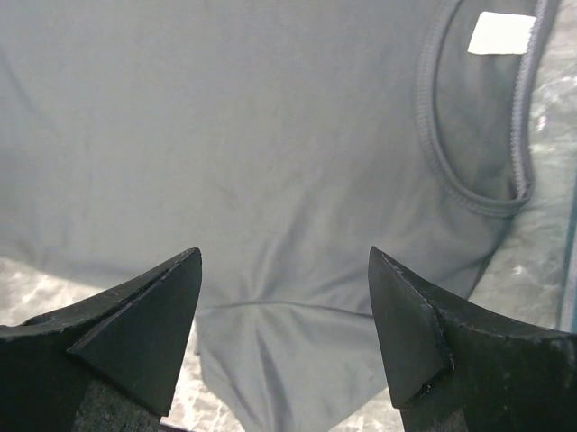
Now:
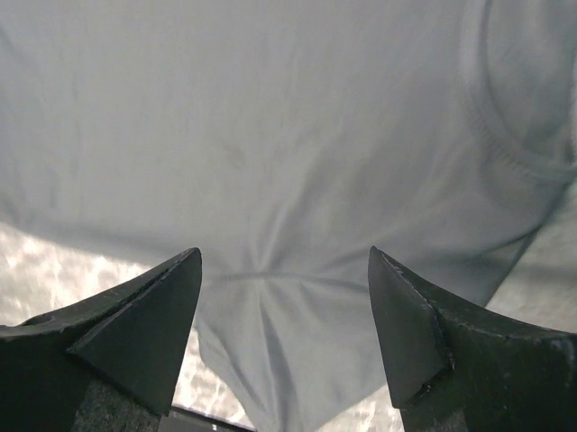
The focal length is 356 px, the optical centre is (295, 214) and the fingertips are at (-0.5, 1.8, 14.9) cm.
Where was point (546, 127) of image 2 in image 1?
[491, 169]
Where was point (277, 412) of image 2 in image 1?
[274, 429]
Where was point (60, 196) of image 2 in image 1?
[73, 237]
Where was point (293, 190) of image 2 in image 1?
[281, 227]
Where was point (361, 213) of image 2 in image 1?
[342, 245]
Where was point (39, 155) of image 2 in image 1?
[53, 200]
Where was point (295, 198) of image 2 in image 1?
[283, 233]
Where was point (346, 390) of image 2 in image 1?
[336, 406]
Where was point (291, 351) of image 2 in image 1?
[285, 372]
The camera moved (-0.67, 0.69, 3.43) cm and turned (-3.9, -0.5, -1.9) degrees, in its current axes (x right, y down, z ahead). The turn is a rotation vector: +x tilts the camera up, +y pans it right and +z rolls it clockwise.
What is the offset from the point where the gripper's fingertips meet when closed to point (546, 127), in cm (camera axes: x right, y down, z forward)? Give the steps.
Match in image 1: (491, 169)
Lens distortion: small
Without the rotation = (491, 169) rotated by (3.9, 0.5, 1.9) degrees = (499, 151)
Parallax in x = 499 - 546 = -47 px
Pixels from centre = 499 - 295 = 204 px
Depth = (focal length * move right - pixels from centre * move ahead) / parallax = (356 * (-0.67) - 204 * 3.43) / (-47) = (-238.52 - 699.72) / (-47) = -938.24 / (-47) = 20.0 cm
Right of the camera ~ 14.3 cm
Down from the camera ~ -5.0 cm
Offset = (right, down, depth) - fingertips = (14.3, -5.0, 20.0) - (-0.5, 1.8, 14.9) = (14.8, -6.8, 5.1) cm
Is that point where the fingertips would close? no
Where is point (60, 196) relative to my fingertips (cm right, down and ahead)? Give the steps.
Match in image 1: (73, 237)
Lens distortion: small
Without the rotation = (73, 237) rotated by (3.9, 0.5, 1.9) degrees = (77, 205)
Parallax in x = 77 - 60 = 17 px
Pixels from centre = 77 - 295 = -218 px
Depth = (focal length * move right - pixels from centre * move ahead) / parallax = (356 * (-0.67) - (-218) * 3.43) / 17 = (-238.52 - (-747.74)) / 17 = 509.22 / 17 = 30.0 cm
Right of the camera ~ -20.1 cm
Down from the camera ~ -1.5 cm
Offset = (right, down, depth) - fingertips = (-20.1, -1.5, 30.0) - (-0.5, 1.8, 14.9) = (-19.6, -3.3, 15.1) cm
Is that point where the fingertips would close? no
